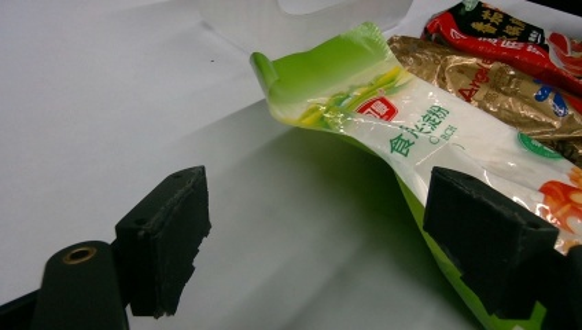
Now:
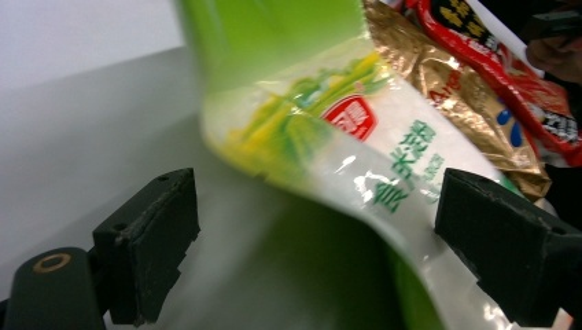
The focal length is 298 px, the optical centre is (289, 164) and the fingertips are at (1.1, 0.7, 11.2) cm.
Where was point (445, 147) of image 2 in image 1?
[458, 120]
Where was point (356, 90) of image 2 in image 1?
[378, 93]
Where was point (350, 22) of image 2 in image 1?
[375, 54]
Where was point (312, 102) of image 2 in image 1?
[344, 105]
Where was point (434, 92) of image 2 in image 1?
[462, 89]
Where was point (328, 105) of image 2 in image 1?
[357, 105]
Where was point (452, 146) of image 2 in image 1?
[465, 118]
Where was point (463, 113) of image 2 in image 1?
[495, 99]
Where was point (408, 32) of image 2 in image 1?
[430, 51]
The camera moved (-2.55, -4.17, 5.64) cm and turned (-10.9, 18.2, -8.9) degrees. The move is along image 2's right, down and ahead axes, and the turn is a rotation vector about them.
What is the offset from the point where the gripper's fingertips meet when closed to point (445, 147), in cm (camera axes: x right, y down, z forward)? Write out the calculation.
In image 1: (458, 120)
Lens distortion: small
Corrected for the turn = (458, 120) rotated by (10.9, -18.2, 8.9) degrees = (361, 87)
Parallax in x = 361 - 445 = -84 px
Pixels from centre = 361 - 289 = 72 px
Depth = (focal length × move right - pixels from centre × move ahead) / parallax = (298 × (-2.55) - 72 × 5.64) / (-84) = (-759.9 - 406.08) / (-84) = -1165.98 / (-84) = 13.9 cm
Right of the camera = (x - centre x) × depth / focal length = (445 - 289) × 13.9 / 298 = 7.3 cm
Down from the camera = (y - centre y) × depth / focal length = (147 - 164) × 13.9 / 298 = -0.8 cm
Offset = (right, down, depth) - fingertips = (7.3, -0.8, 13.9) - (1.1, 0.7, 11.2) = (6.2, -1.5, 2.7) cm
Would closing now pinch that exact spot? no
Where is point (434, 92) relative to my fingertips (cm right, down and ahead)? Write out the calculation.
In image 1: (462, 89)
Lens distortion: small
Corrected for the turn = (462, 89) rotated by (10.9, -18.2, 8.9) degrees = (371, 58)
Parallax in x = 371 - 434 = -63 px
Pixels from centre = 371 - 289 = 82 px
Depth = (focal length × move right - pixels from centre × move ahead) / parallax = (298 × (-2.55) - 82 × 5.64) / (-63) = (-759.9 - 462.48) / (-63) = -1222.38 / (-63) = 19.4 cm
Right of the camera = (x - centre x) × depth / focal length = (434 - 289) × 19.4 / 298 = 9.4 cm
Down from the camera = (y - centre y) × depth / focal length = (92 - 164) × 19.4 / 298 = -4.7 cm
Offset = (right, down, depth) - fingertips = (9.4, -4.7, 19.4) - (1.1, 0.7, 11.2) = (8.3, -5.4, 8.2) cm
Would closing now pinch that exact spot? no
